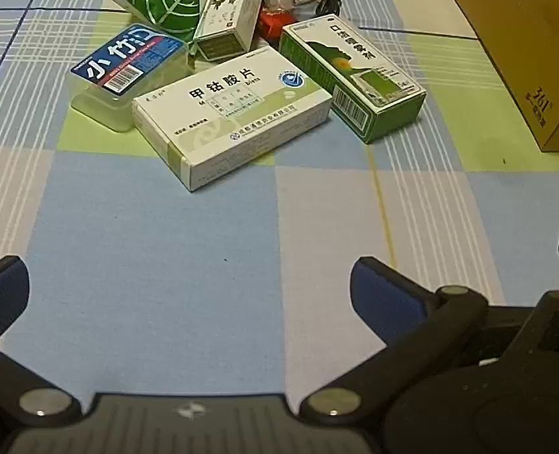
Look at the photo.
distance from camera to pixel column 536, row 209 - 346 millimetres
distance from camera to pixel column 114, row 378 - 238 millimetres
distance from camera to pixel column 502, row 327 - 92 millimetres
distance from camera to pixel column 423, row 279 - 300 millimetres
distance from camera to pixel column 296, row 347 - 265 millimetres
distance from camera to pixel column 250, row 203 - 309 millimetres
